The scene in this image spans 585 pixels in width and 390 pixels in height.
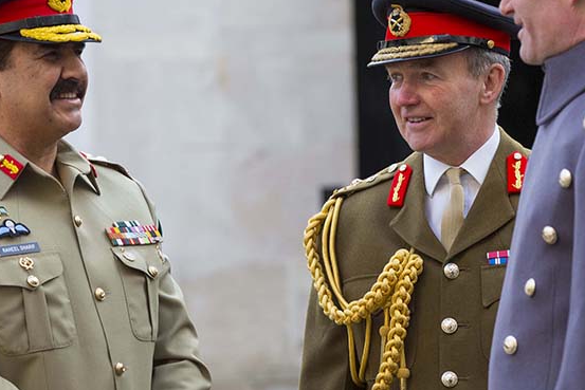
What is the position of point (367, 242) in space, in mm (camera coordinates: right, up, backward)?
(170, -108, -7518)

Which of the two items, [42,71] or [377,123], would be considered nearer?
[42,71]

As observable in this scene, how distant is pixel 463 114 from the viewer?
7.45m

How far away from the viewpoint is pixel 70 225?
7423 millimetres

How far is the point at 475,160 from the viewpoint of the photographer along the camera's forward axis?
7.48m

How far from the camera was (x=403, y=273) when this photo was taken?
7.23 meters

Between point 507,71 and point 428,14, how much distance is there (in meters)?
0.27

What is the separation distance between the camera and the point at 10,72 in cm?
741

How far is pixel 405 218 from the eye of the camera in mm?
7449

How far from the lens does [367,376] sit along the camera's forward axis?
7.35 metres

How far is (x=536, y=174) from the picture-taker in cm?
533

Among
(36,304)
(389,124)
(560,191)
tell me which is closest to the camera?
(560,191)

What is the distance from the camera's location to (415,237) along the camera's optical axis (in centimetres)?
735

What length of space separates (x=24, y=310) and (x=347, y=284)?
0.82m

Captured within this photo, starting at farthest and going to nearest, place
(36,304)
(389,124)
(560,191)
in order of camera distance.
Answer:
(389,124) > (36,304) > (560,191)

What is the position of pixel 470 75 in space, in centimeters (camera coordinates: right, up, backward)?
(41, 27, -757)

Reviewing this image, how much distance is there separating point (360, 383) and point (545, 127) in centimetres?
197

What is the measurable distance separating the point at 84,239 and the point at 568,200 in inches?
97.2

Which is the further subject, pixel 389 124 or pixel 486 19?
pixel 389 124

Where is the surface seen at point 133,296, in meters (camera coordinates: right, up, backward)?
(-0.36, -0.23, -7.55)

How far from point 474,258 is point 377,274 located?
0.29 m

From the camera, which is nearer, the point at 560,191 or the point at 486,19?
the point at 560,191

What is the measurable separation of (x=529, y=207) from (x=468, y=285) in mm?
1907
